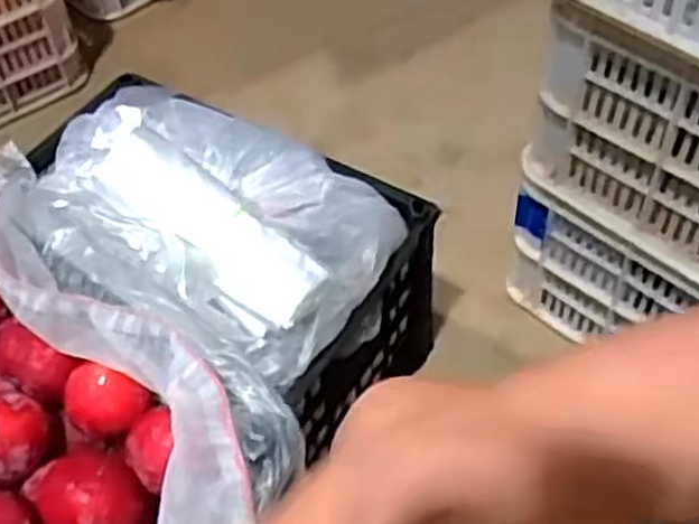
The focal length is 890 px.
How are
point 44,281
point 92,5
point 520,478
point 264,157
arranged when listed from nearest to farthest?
1. point 520,478
2. point 44,281
3. point 264,157
4. point 92,5

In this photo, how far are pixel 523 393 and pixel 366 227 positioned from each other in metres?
0.482

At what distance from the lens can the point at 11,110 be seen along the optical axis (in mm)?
1387

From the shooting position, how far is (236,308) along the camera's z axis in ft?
2.650

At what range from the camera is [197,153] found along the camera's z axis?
36.13 inches

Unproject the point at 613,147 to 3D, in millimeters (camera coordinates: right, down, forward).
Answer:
(253, -110, 868)

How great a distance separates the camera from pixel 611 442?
356 millimetres

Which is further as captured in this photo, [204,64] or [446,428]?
[204,64]

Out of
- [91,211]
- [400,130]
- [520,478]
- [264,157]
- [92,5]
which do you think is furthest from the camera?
[92,5]

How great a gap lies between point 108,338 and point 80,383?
0.133 ft

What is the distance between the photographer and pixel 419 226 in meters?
0.892

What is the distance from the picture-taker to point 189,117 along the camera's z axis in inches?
37.76

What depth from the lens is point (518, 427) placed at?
353mm

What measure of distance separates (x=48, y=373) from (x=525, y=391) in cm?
30.8

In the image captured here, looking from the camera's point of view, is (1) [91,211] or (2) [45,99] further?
(2) [45,99]

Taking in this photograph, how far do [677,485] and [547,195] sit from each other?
63.5 centimetres

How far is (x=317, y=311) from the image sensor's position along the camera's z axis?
2.654ft

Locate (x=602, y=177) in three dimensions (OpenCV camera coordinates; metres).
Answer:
(0.252, -0.085, 0.901)

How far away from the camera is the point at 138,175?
0.915 metres

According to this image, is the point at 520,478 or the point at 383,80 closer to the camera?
the point at 520,478

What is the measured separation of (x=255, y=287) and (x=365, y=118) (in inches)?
20.45

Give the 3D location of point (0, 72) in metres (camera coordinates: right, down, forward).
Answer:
(-0.520, -0.283, 1.313)

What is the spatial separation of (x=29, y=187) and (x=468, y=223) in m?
0.664
